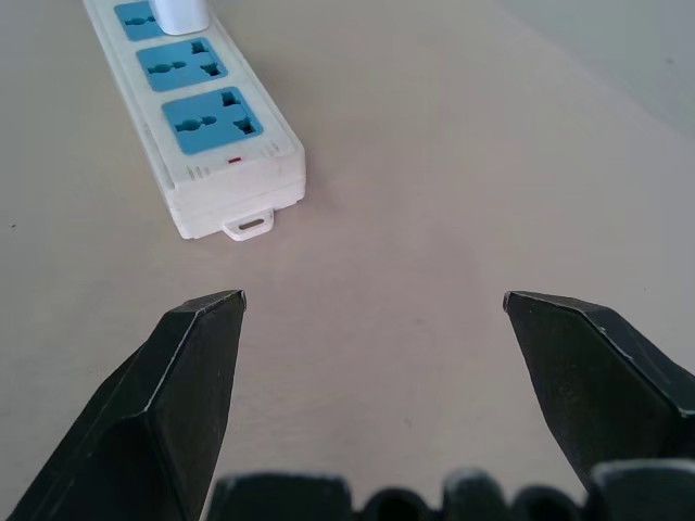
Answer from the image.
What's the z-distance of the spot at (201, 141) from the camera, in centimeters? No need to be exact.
17 cm.
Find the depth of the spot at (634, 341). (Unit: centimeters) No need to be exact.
7 cm.
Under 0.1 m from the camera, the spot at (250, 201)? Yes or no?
No.
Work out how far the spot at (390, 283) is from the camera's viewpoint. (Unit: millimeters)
188 mm.
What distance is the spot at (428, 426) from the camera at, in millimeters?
150 mm.
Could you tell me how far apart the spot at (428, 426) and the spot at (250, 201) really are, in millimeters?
113 mm.
